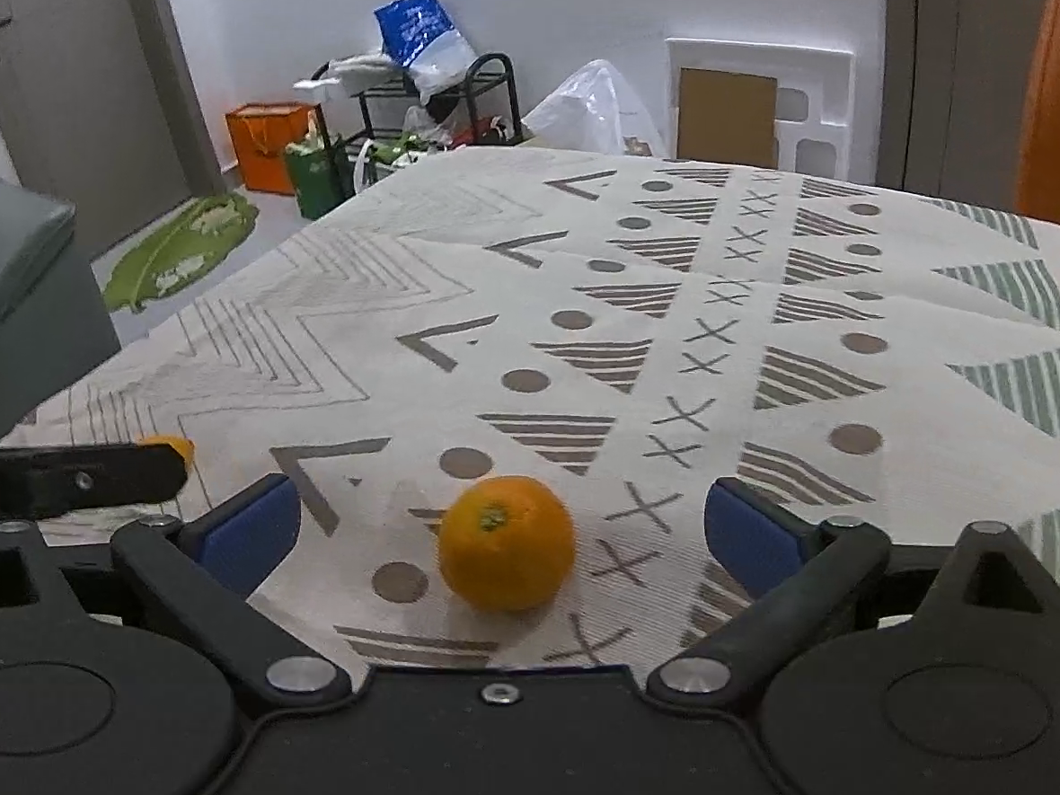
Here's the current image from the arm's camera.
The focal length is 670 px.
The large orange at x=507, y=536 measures 1.5 in across.
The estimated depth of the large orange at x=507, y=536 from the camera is 6.7 in.
